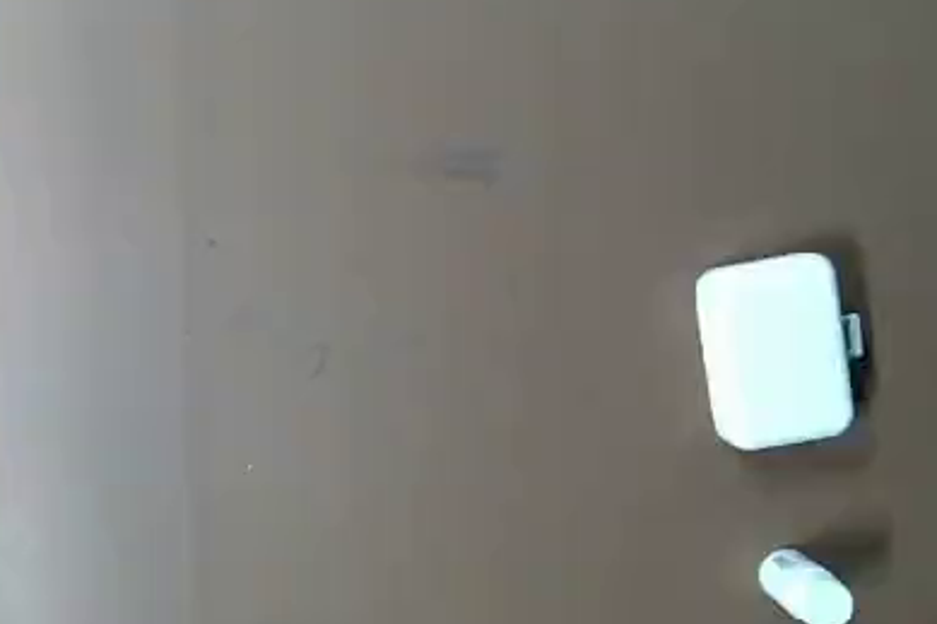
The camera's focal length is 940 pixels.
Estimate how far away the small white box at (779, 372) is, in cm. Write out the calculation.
Real span ≈ 10.7 cm
Edges: (762, 261), (790, 444)
Span in the image = √((790 - 762)² + (444 - 261)²) = 185 px
Depth = focal length × real span / span in the image = 940 × 10.7 / 185 = 54.4 cm
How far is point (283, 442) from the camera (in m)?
0.58
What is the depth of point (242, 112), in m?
0.56
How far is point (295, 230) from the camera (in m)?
0.57
